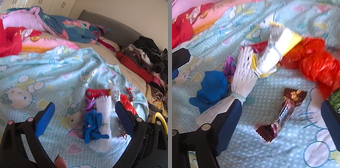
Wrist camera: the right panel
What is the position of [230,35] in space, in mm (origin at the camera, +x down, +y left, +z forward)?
(-130, 75, 331)

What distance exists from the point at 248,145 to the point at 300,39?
0.180m

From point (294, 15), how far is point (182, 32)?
1.426 ft

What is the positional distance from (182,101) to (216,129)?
23.2cm

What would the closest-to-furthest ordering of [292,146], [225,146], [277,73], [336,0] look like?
[225,146], [292,146], [277,73], [336,0]

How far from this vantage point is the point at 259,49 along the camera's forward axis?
223mm

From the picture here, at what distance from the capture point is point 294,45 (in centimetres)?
19.0

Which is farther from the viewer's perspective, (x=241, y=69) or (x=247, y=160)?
(x=241, y=69)

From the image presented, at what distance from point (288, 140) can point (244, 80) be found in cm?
10.0

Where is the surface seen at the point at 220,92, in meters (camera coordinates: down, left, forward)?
(0.013, 0.053, 0.188)

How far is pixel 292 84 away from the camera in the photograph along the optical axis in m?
0.186

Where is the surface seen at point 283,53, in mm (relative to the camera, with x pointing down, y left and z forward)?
(-45, -40, 182)

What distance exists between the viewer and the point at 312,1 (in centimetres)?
31.2

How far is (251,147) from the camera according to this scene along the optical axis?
0.500ft

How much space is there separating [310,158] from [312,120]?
0.049 metres

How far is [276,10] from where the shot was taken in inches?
11.78

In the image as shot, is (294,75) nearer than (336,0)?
Yes

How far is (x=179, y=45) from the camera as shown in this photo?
40.7 centimetres

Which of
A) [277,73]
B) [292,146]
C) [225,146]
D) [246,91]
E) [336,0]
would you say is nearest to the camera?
[225,146]

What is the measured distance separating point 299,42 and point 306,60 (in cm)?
4.6

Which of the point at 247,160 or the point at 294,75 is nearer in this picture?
the point at 247,160

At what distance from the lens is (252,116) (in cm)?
17.8

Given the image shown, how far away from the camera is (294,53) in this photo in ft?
0.608
